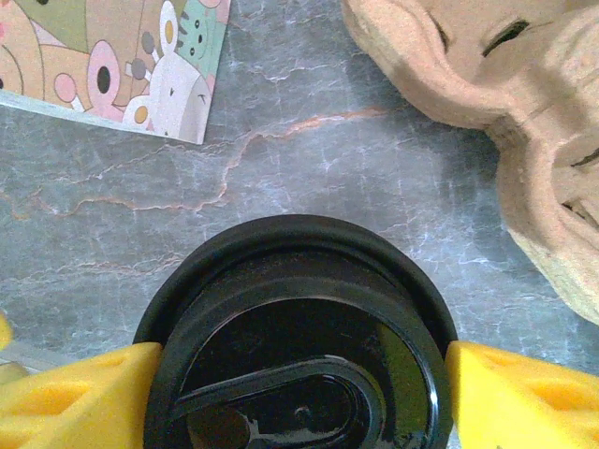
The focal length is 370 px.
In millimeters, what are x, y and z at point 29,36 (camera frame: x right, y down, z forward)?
(-72, -49, 96)

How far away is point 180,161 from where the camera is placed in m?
0.219

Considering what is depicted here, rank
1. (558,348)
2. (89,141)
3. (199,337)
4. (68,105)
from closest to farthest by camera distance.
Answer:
(199,337) → (68,105) → (558,348) → (89,141)

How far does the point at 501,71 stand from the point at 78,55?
0.152 meters

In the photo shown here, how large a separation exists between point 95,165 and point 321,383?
8.30 inches

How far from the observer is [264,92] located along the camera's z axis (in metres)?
0.208

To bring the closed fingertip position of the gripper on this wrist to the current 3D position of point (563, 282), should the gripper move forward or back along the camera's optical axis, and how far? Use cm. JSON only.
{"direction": "forward", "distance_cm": 4.4}

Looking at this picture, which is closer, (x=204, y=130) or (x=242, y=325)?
(x=242, y=325)

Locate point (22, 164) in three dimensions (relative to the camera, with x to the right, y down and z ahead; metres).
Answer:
(-0.183, -0.037, 0.236)

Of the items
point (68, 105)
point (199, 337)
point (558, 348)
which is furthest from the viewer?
point (558, 348)

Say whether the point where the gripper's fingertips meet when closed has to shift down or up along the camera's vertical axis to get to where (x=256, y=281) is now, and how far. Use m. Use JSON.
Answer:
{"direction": "up", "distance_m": 0.022}

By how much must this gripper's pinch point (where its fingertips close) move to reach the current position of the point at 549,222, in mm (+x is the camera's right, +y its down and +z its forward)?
(86, -35, 33)

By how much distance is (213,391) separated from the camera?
0.257 feet

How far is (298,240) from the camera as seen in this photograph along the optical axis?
0.296ft

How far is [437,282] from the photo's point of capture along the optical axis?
0.202 metres

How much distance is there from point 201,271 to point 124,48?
0.095 metres

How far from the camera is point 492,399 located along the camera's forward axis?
0.070 m

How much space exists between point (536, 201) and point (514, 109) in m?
0.033

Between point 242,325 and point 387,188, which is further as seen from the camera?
point 387,188

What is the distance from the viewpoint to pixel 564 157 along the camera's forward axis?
5.77 inches

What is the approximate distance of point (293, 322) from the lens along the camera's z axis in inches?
3.10

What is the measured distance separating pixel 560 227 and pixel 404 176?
3.37 inches

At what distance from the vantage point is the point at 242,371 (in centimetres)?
8.0

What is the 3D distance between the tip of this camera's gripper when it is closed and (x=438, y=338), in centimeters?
3.7

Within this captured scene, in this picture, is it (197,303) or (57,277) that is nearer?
(197,303)

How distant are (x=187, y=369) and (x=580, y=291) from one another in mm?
135

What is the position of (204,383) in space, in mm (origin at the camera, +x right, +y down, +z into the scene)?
(-22, 35, 80)
